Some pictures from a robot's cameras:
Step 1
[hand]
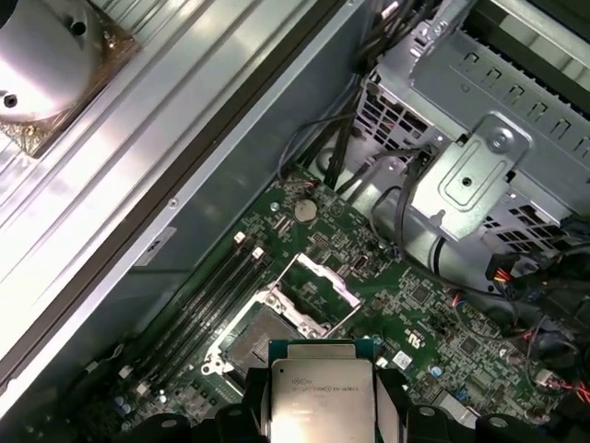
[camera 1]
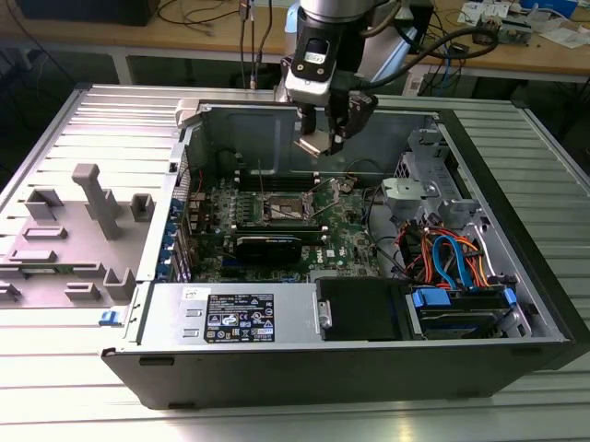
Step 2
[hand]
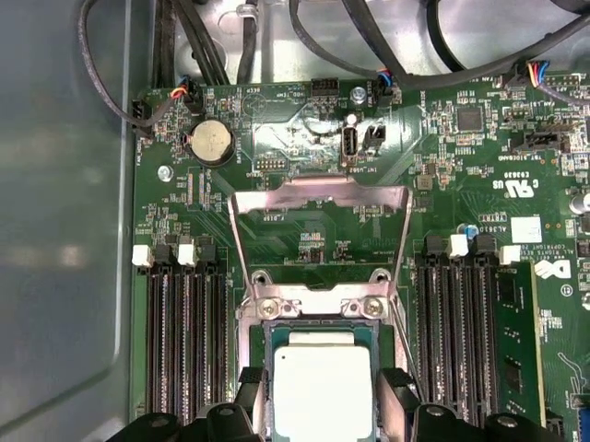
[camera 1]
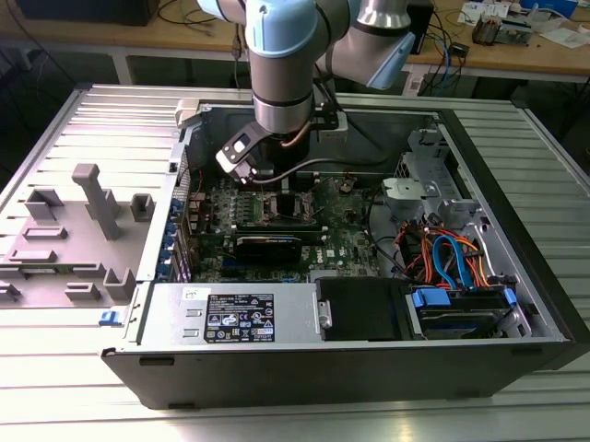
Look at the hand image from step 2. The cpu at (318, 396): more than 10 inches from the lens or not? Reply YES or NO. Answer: NO
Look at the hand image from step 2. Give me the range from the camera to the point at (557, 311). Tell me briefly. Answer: In camera coordinates, the point at (557, 311) has a depth of 6.3 inches.
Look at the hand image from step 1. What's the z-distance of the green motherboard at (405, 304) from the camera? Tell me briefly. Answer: Measured from the camera, the green motherboard at (405, 304) is 12.3 inches away.
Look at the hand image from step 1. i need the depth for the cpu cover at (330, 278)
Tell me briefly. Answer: From the lens, the cpu cover at (330, 278) is about 11.6 inches away.
